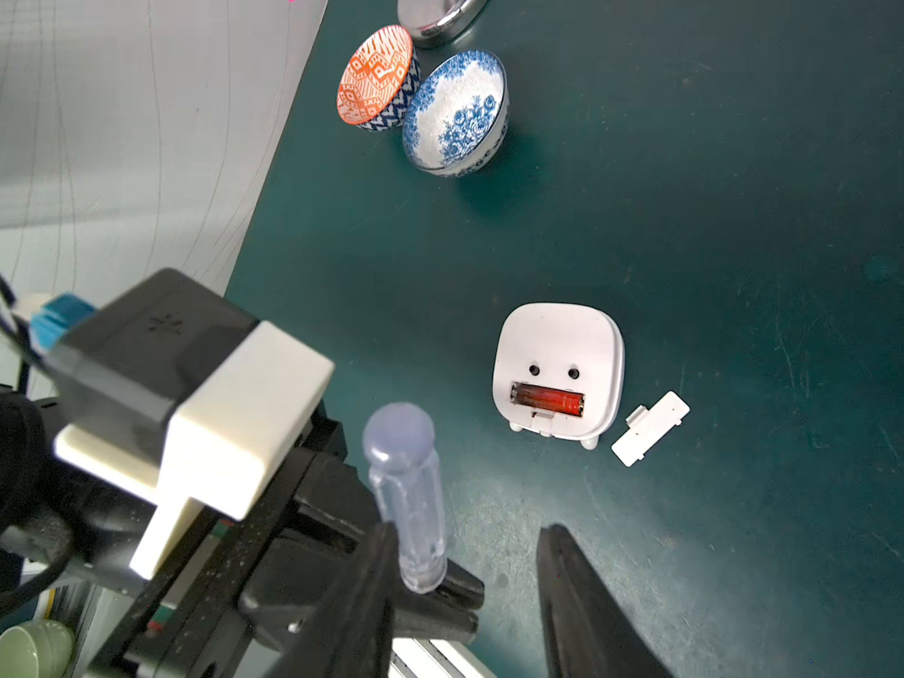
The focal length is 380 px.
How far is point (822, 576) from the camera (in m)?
0.213
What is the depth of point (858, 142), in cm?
25.0
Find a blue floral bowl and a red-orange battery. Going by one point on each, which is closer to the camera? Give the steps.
Blue floral bowl: at (455, 121), depth ≈ 38.9 cm
Red-orange battery: at (534, 396), depth ≈ 28.2 cm
Depths: 28.2 < 38.9
Closer: red-orange battery
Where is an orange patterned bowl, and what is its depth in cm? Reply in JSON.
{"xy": [380, 81], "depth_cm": 44.0}
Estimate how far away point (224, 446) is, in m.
0.092
